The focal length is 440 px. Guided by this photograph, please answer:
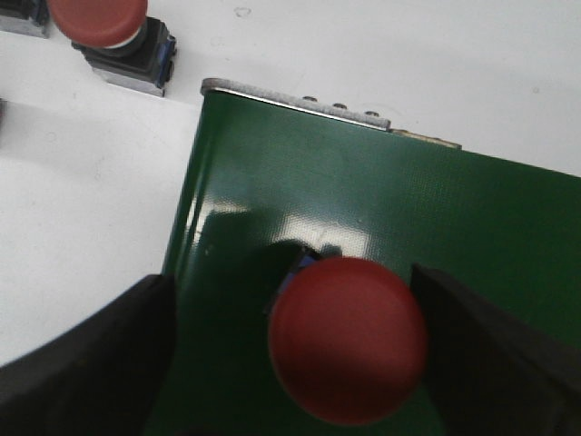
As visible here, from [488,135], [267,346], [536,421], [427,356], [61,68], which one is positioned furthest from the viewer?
[488,135]

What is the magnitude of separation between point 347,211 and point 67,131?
163 mm

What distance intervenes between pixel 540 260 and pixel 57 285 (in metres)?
0.236

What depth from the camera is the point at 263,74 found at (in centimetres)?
25.9

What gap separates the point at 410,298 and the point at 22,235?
0.217m

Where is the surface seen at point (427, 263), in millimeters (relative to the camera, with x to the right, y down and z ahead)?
(56, 27, 186)

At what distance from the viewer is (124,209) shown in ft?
0.804

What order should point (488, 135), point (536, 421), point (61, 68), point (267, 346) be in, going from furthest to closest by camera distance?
point (488, 135)
point (61, 68)
point (267, 346)
point (536, 421)

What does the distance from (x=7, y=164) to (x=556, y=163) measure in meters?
0.313

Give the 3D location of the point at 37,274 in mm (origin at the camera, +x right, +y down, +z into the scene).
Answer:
(-135, 41, 238)

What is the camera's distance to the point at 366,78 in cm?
26.4

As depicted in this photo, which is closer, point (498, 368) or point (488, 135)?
point (498, 368)

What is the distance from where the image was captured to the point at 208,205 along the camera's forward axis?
18.0cm

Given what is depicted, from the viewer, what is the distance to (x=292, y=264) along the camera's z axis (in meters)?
0.179

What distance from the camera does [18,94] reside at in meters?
0.245

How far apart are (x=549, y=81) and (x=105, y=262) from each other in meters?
0.281

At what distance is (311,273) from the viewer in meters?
0.108

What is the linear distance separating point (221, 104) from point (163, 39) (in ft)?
0.228

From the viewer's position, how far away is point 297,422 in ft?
0.578

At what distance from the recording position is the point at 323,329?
0.335ft

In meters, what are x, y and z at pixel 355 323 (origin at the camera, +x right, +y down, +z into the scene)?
(0.015, 0.029, 0.102)

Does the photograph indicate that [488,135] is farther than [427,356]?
Yes

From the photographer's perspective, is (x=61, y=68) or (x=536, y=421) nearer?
(x=536, y=421)
